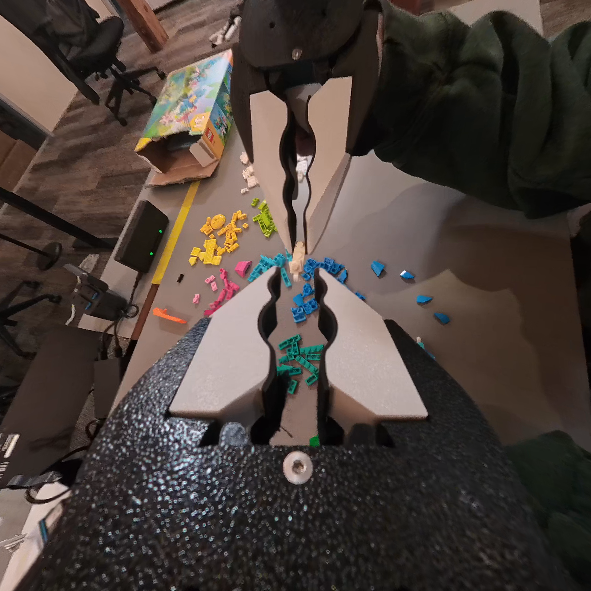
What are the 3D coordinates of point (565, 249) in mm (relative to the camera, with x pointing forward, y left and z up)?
(269, -293, 50)

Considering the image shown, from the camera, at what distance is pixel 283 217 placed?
0.535ft

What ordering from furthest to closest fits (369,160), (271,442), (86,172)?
(86,172), (369,160), (271,442)

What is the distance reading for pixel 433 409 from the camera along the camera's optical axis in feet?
0.211

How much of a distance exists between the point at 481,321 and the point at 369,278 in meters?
0.131

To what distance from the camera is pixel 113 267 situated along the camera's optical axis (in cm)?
52.8

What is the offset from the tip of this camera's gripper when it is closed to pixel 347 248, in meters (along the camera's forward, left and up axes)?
(0.206, -0.076, 0.053)

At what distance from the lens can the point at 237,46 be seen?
0.513 ft

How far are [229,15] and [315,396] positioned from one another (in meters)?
3.632

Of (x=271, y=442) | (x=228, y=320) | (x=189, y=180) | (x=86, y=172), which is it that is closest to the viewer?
(x=228, y=320)

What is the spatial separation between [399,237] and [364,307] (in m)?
0.275

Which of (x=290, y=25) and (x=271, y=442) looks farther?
(x=271, y=442)

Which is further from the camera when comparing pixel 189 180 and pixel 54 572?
pixel 189 180

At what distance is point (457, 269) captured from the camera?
0.299 m

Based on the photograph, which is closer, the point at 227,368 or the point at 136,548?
the point at 136,548

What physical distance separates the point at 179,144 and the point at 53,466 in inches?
27.09

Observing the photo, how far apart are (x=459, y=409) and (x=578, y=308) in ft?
0.994

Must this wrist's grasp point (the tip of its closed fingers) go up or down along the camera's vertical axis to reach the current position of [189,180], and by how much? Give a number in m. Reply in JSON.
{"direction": "up", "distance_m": 0.236}

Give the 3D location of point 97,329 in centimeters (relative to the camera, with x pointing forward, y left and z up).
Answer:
(47.9, 38.3, -6.6)

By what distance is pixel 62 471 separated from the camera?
419 mm

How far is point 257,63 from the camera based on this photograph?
0.492 feet

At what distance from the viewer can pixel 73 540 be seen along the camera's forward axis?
4.3cm

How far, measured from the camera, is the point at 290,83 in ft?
0.529

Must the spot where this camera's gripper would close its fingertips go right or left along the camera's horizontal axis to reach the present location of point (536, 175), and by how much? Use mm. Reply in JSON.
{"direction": "right", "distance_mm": 207}

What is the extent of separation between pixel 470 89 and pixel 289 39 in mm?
148

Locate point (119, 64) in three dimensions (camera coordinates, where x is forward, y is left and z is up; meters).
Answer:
(2.155, 1.529, 2.008)

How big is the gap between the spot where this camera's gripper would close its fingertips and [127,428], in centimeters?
11.1
